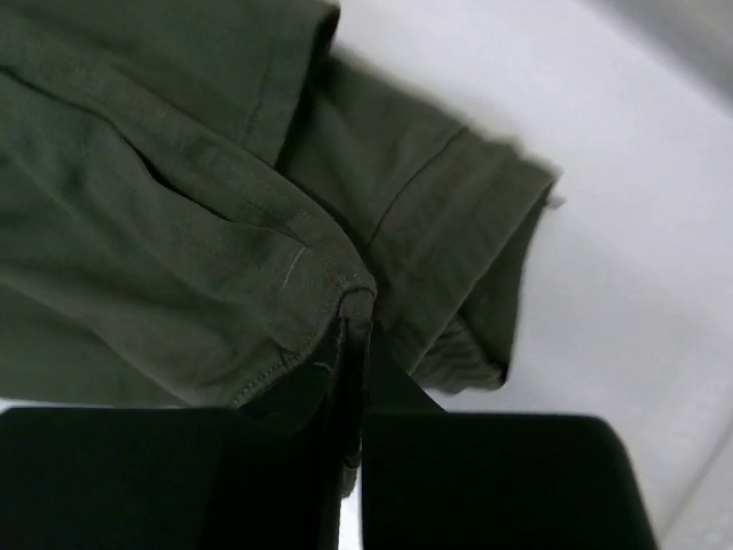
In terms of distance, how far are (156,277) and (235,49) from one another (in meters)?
0.105

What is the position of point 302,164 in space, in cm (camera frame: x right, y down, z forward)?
(-3.4, -5.0, 20.9)

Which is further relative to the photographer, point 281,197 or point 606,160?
point 606,160

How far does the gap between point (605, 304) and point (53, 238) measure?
281 millimetres

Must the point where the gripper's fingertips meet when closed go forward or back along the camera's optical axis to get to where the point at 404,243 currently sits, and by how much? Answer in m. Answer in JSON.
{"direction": "forward", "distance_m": 0.050}

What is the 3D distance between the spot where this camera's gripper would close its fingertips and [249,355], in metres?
0.057

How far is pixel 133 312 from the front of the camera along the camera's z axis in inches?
7.48

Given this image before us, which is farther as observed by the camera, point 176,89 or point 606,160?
point 606,160

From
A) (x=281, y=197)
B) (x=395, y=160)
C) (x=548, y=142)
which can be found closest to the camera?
(x=281, y=197)

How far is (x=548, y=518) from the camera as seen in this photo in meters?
0.029

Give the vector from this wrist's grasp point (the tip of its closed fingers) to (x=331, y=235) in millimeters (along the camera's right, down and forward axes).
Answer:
(-12, -33, 24)

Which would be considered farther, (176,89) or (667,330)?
(667,330)

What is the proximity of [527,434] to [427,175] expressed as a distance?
17.6 cm

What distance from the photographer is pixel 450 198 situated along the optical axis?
197mm

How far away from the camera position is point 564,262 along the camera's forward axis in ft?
0.829

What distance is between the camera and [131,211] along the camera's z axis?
18.5cm

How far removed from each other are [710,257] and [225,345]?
275mm

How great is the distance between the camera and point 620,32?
24.9 cm

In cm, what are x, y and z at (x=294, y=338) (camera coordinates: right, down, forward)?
(-3.1, 2.5, 16.9)

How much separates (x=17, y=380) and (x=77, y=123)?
12.0cm

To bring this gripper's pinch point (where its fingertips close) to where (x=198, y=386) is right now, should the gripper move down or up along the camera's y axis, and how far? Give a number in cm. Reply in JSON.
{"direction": "down", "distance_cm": 2.9}

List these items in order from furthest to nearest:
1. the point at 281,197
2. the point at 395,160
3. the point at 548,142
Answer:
1. the point at 548,142
2. the point at 395,160
3. the point at 281,197

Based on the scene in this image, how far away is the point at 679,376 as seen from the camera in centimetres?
26.6

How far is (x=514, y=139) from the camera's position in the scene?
245mm

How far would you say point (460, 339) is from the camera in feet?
0.692

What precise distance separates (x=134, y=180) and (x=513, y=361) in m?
0.209

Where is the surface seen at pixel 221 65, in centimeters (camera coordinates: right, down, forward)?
(-6.8, -9.0, 19.5)
